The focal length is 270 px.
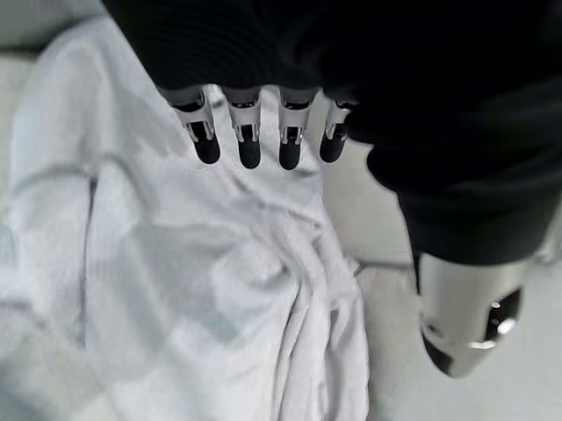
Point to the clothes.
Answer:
(201, 289)

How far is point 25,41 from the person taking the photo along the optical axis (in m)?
0.224

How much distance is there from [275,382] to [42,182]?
30.4 centimetres

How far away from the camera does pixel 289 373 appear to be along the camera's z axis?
342 millimetres

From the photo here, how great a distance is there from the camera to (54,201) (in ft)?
0.720

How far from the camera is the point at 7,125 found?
0.774 feet

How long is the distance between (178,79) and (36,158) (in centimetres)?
23.6

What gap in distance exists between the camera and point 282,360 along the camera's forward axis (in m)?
0.335

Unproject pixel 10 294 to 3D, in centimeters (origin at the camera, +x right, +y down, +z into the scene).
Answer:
(-22.9, 5.7, 22.6)

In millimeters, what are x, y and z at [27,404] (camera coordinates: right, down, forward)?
(-242, 167, 252)

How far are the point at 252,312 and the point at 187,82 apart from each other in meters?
0.265

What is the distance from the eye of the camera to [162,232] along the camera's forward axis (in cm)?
25.6

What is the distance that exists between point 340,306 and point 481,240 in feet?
1.456

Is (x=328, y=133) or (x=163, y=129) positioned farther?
(x=163, y=129)

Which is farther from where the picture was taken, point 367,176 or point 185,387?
point 367,176

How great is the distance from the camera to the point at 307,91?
10.4 cm

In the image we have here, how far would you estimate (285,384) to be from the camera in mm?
338

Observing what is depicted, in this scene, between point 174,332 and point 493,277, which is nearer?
point 493,277
